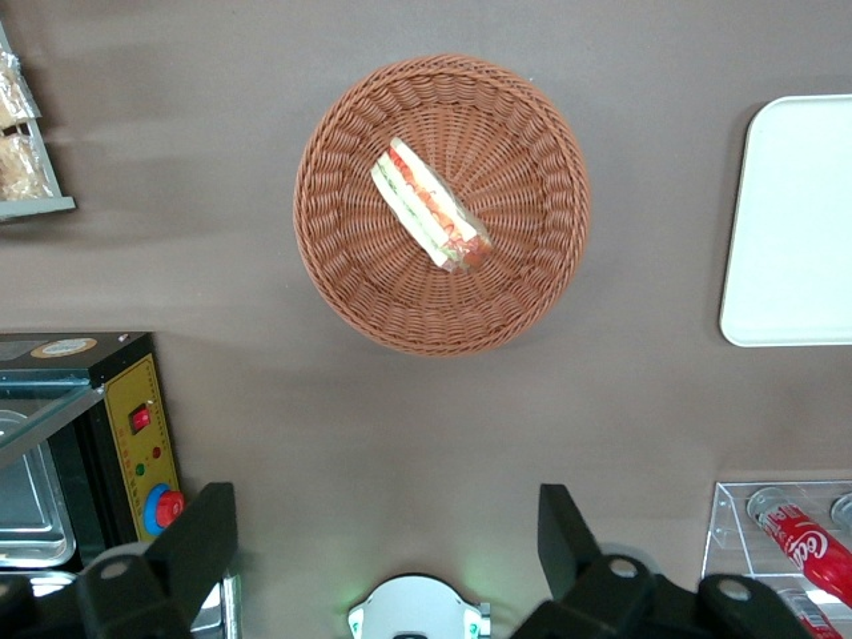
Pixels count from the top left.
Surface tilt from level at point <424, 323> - 50 deg
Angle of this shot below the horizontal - 73 deg
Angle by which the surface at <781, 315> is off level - 0 deg
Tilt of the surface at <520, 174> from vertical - 87 deg
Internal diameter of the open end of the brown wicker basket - 0.274 m
